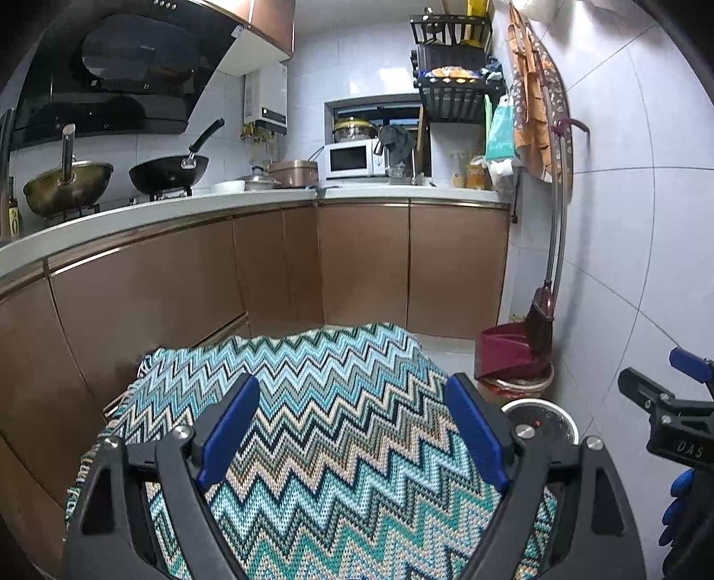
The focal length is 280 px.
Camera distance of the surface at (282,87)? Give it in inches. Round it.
55 in
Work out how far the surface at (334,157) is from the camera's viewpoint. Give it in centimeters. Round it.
165 cm
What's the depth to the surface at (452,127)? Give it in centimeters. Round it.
137 cm
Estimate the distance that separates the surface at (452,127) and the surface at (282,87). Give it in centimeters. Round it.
116 cm
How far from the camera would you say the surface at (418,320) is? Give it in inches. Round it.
52 in
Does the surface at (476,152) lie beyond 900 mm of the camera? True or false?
True
